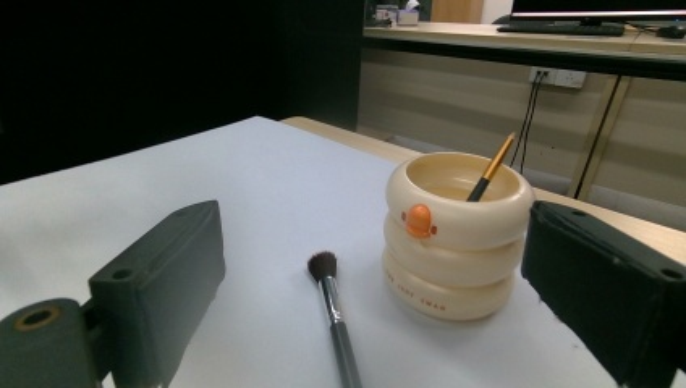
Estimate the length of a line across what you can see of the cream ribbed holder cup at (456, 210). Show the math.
Actual size: about 12.8 cm
Edge pixels: (434, 316), (468, 153)
Size in the image = sqrt((468 - 434)^2 + (316 - 153)^2) = 167 px
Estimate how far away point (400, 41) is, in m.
1.202
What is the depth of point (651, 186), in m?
1.219
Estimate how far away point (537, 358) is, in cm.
23.1
